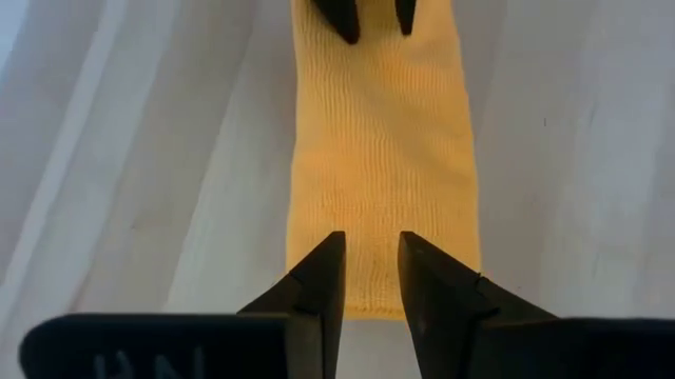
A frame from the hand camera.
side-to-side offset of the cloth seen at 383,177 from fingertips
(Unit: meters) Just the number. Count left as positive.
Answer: -0.008
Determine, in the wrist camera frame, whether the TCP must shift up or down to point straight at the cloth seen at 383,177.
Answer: up
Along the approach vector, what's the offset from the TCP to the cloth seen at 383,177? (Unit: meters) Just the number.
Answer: 0.046
